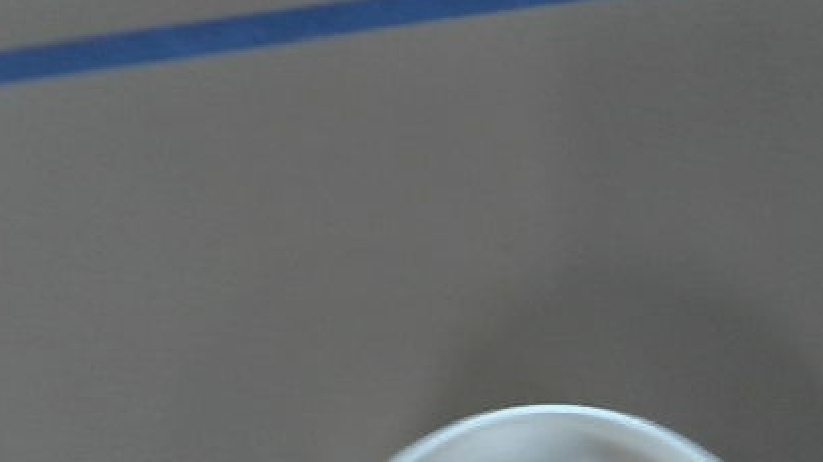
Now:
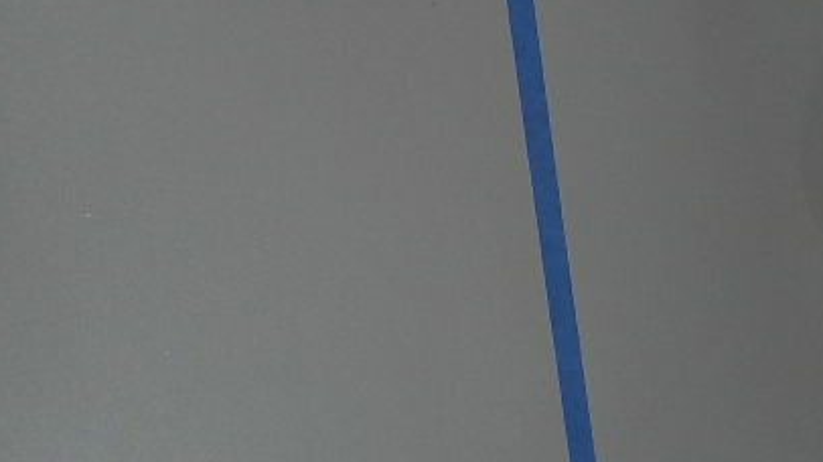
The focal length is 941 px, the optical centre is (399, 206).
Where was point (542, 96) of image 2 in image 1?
out of view
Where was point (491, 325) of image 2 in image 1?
out of view
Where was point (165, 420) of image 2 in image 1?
out of view
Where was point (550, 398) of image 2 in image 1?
out of view
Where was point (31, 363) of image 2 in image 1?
out of view
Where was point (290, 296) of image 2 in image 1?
out of view
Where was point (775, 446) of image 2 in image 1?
out of view
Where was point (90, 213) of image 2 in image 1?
out of view
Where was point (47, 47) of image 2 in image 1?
out of view
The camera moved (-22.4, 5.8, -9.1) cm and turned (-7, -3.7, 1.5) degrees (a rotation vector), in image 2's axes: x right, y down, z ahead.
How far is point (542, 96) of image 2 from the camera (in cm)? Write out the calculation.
Match in image 1: out of view, so can't triangulate
Estimated depth ≈ 36.0 cm
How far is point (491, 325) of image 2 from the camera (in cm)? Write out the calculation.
Match in image 1: out of view, so can't triangulate
Estimated depth ≈ 36.8 cm
